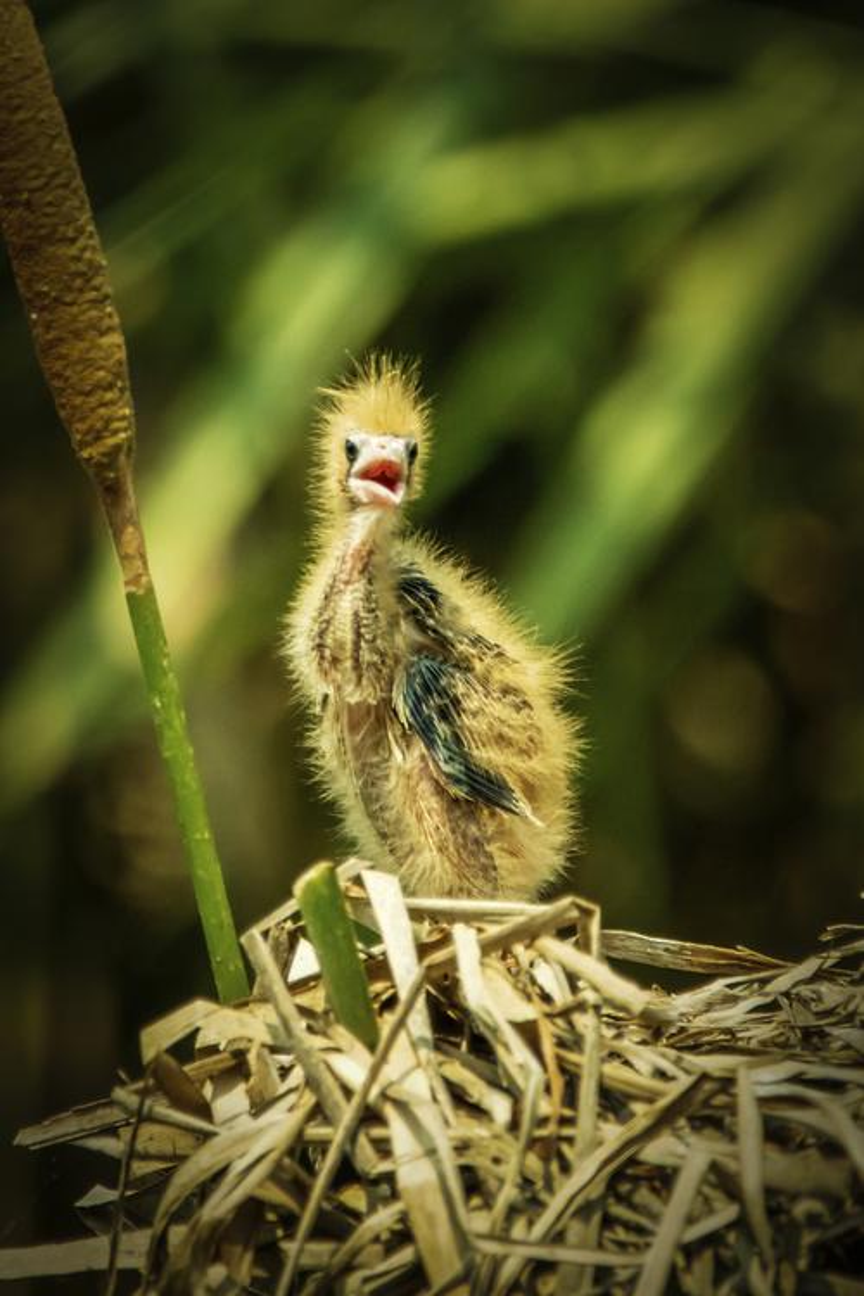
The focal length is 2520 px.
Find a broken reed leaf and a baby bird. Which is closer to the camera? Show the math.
Broken reed leaf: at (336, 949), depth ≈ 51.1 cm
Baby bird: at (420, 673), depth ≈ 61.9 cm
Compare the depths: 51.1 < 61.9
Closer: broken reed leaf
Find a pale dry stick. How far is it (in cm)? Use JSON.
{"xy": [304, 1046], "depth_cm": 50.9}
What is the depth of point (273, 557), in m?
0.808
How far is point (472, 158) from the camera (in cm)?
77.2
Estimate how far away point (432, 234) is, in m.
0.756
